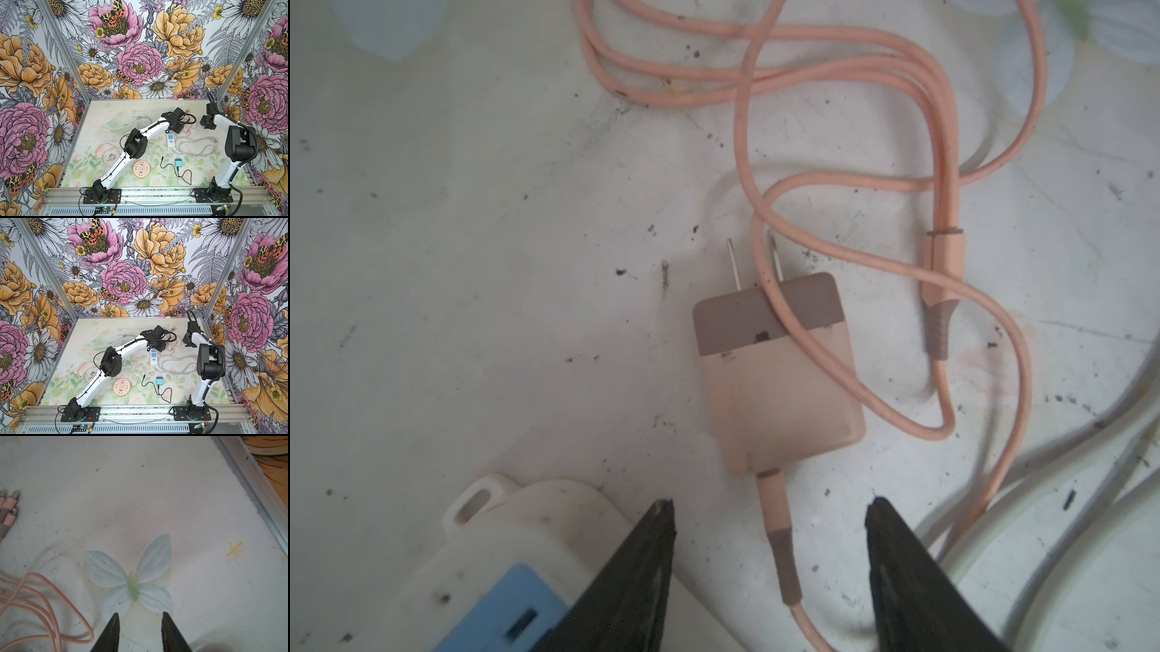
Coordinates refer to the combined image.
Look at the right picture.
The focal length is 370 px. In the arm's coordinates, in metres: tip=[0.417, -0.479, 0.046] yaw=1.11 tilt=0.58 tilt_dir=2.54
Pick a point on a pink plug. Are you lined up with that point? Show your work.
Pink plug: at (774, 374)
Where the gripper would land: (767, 512)
Gap right in the image ≈ 0.002 m
Gap up in the image ≈ 0.037 m
Image right, in the arm's axes = (cos(yaw), sin(yaw)) = (cos(1.11), sin(1.11)) = (0.445, 0.896)
Image up, in the arm's axes = (-sin(yaw), cos(yaw)) = (-0.896, 0.445)
Move = gap right · image right + gap up · image up = 0.002 · (0.445, 0.896) + 0.037 · (-0.896, 0.445) = (-0.032, 0.018) m
Goal = tip + move = (0.417, -0.479) + (-0.032, 0.018) = (0.385, -0.461) m
Length of the move = √((-0.032)² + 0.018²) = 0.037 m
Lined up (within 0.02 m)? 0.037 ≥ 0.02, so no
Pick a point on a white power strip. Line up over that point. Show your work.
White power strip: at (535, 542)
Where the gripper would land: (767, 512)
Gap right in the image ≈ -0.056 m
Gap up in the image ≈ -0.001 m
Image right, in the arm's axes = (cos(yaw), sin(yaw)) = (cos(1.11), sin(1.11)) = (0.445, 0.896)
Image up, in the arm's axes = (-sin(yaw), cos(yaw)) = (-0.896, 0.445)
Move = gap right · image right + gap up · image up = -0.056 · (0.445, 0.896) + (-0.001) · (-0.896, 0.445) = (-0.024, -0.051) m
Goal = tip + move = (0.417, -0.479) + (-0.024, -0.051) = (0.393, -0.530) m
Length of the move = √((-0.024)² + (-0.051)²) = 0.056 m
Lined up already (within 0.02 m)? 0.056 ≥ 0.02, so no
